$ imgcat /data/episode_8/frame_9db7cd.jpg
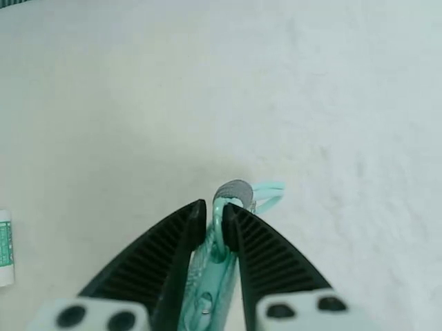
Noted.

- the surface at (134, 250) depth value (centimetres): 9.9
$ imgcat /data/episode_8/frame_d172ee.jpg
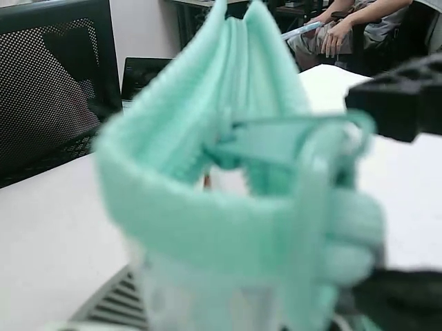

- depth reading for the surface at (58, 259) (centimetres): 27.7
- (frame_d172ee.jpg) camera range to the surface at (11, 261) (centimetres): 27.9
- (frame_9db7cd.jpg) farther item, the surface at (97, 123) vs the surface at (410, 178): surface at (97, 123)
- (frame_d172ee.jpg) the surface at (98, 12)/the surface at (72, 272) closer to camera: surface at (72, 272)
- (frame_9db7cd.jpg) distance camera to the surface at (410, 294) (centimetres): 26.5
